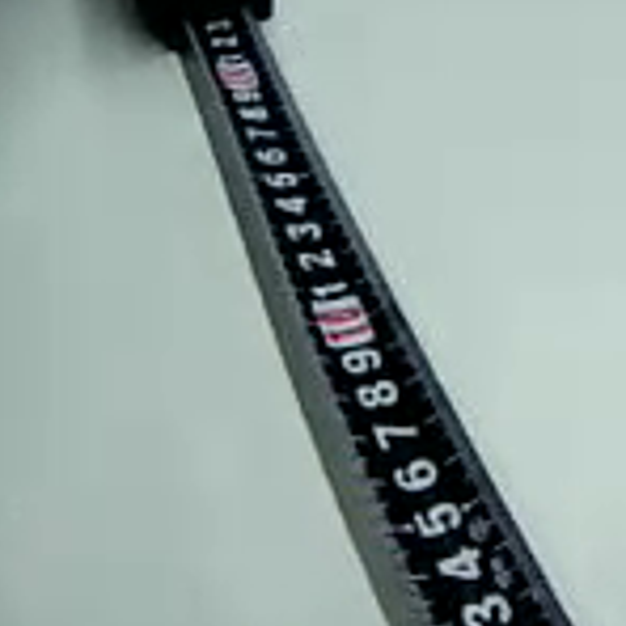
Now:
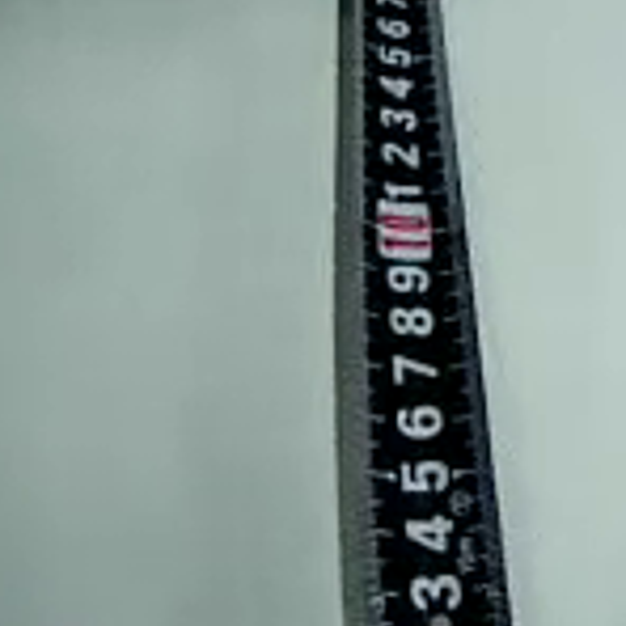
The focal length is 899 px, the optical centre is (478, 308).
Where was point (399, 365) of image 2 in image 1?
[381, 433]
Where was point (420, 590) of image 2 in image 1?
[472, 615]
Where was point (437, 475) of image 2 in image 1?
[450, 514]
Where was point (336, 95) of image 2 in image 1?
[237, 222]
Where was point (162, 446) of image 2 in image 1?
[184, 578]
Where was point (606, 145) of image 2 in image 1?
[492, 200]
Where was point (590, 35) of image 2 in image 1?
[445, 113]
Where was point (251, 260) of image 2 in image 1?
[210, 391]
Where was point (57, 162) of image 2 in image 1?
out of view
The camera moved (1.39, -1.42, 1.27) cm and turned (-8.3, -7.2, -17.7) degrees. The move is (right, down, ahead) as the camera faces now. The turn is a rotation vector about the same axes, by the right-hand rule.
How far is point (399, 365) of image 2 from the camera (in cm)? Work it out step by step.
Same point in image 1: (381, 433)
Lens distortion: small
Corrected for the turn = (381, 433) rotated by (8.3, 7.2, 17.7) degrees = (480, 286)
Parallax in x = 480 - 399 = 81 px
Pixels from centre = 480 - 478 = 2 px
Depth = (focal length * move right - pixels from centre * move ahead) / parallax = (899 * 1.39 - 2 * 1.27) / 81 = (1249.61 - 2.54) / 81 = 1247.07 / 81 = 15.4 cm
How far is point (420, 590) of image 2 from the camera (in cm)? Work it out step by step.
Same point in image 1: (472, 615)
Lens distortion: too large to triangulate
Depth ≈ 13.7 cm
